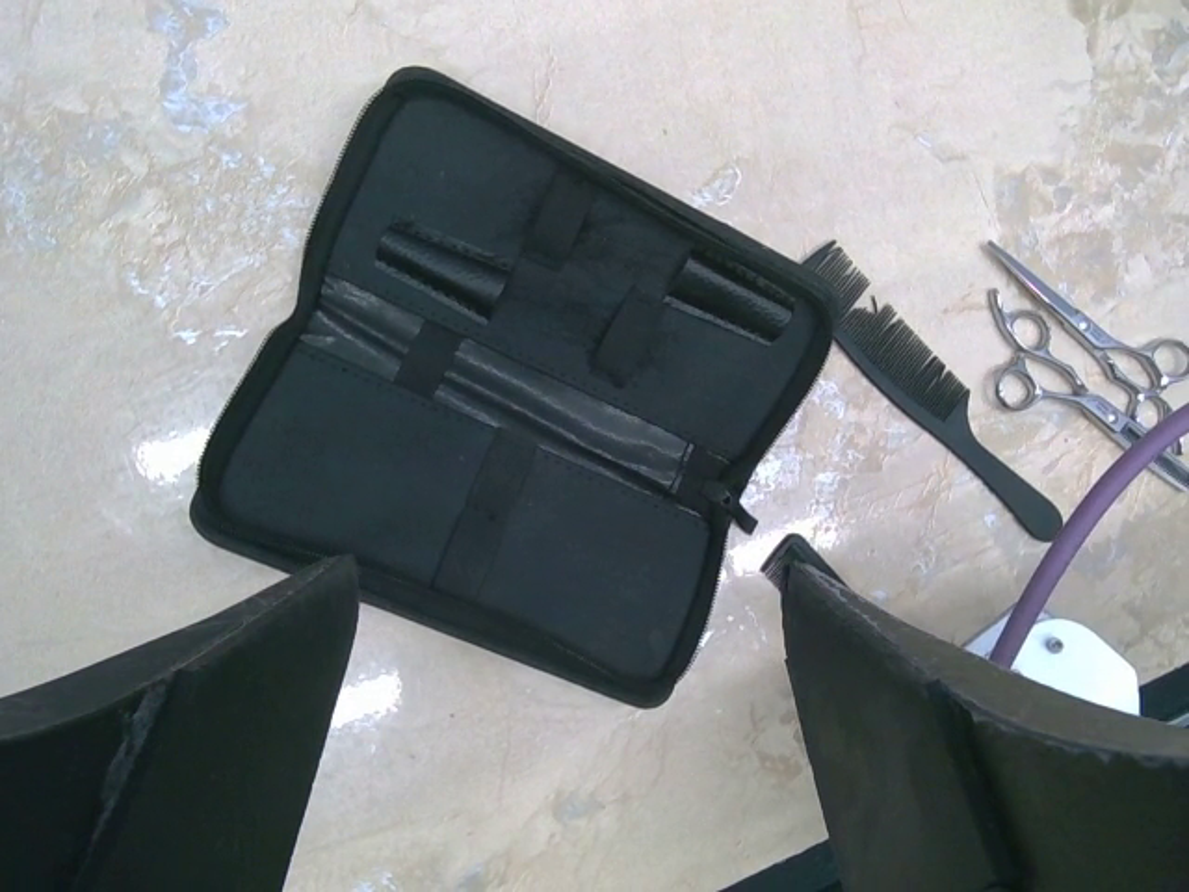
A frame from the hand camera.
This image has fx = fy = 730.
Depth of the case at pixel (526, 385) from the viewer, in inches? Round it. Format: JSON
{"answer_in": 13}
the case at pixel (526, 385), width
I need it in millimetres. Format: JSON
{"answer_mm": 216}
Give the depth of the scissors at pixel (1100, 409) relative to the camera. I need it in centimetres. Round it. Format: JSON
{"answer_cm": 39}
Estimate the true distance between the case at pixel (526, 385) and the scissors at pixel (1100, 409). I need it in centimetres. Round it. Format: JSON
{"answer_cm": 31}
